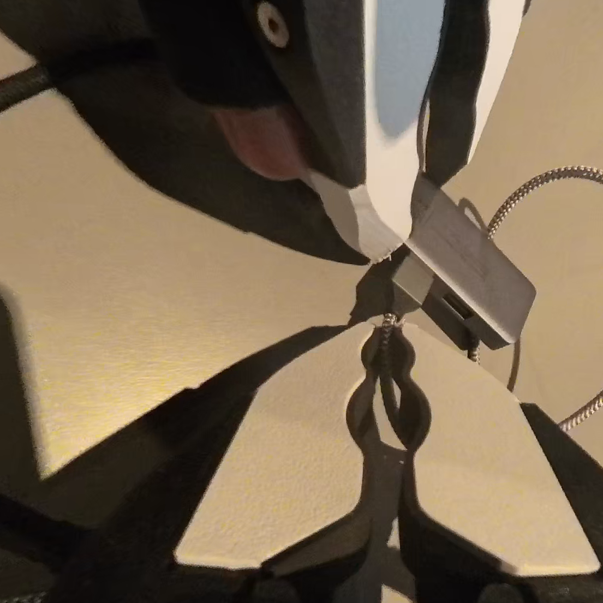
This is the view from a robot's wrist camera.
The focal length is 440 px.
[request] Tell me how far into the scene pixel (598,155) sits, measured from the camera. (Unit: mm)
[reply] The camera is 251 mm from pixel (598,155).
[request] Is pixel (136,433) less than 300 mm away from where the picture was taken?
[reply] Yes.
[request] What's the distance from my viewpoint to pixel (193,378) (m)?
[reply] It's 0.128 m away.
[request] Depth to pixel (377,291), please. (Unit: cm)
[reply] Maybe 16.0 cm.
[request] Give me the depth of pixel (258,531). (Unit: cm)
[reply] 6.5 cm from the camera.
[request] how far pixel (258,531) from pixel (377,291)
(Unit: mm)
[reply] About 108 mm, straight-line.
